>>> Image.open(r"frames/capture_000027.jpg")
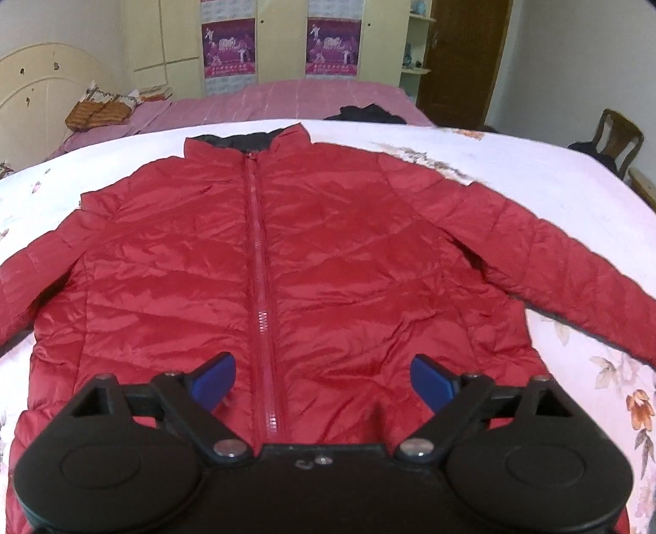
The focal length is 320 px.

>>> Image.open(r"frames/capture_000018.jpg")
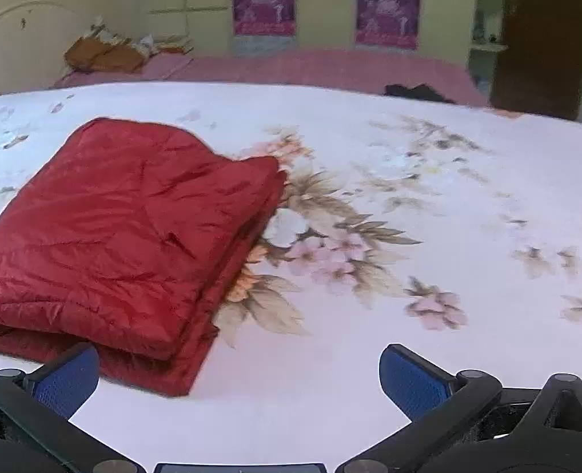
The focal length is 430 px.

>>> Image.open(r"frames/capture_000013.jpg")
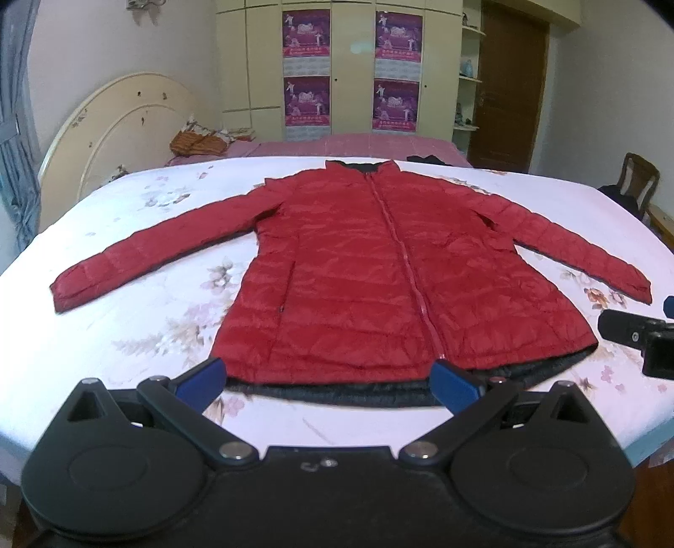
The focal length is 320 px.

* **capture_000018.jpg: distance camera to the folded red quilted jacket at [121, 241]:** 29.2cm.
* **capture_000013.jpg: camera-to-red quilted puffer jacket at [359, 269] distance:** 42.5cm.
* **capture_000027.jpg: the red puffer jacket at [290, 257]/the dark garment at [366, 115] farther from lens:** The dark garment.
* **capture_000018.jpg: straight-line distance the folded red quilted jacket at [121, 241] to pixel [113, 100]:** 56.0cm.
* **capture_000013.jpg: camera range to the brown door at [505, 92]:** 249.4cm.
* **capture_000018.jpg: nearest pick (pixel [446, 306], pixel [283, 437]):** Pixel [283, 437].
